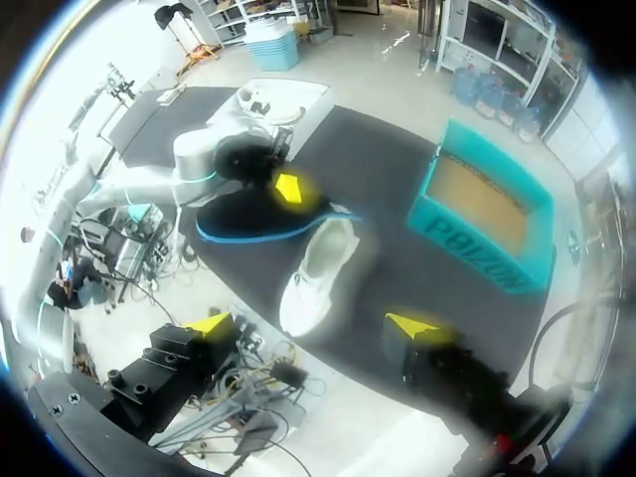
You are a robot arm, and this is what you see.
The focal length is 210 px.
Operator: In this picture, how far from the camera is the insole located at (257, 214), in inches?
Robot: Measured from the camera, the insole located at (257, 214) is 8 in away.
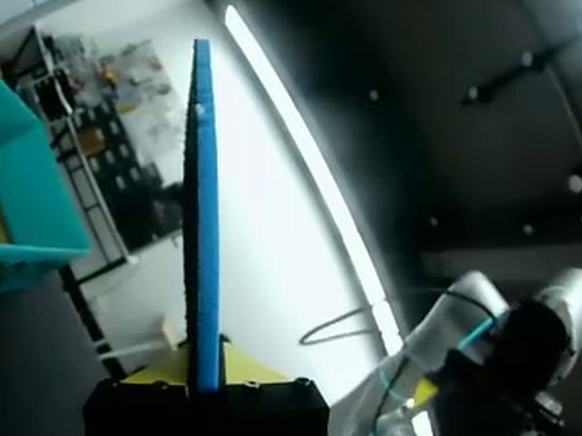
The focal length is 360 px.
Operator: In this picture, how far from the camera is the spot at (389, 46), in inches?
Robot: Measured from the camera, the spot at (389, 46) is 107 in away.
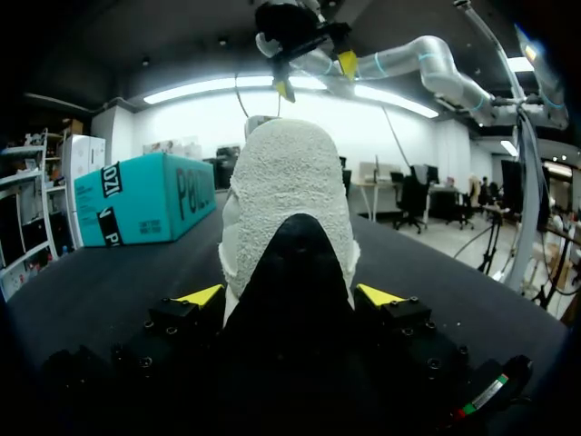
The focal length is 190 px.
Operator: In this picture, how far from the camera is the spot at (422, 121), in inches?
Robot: Measured from the camera, the spot at (422, 121) is 130 in away.
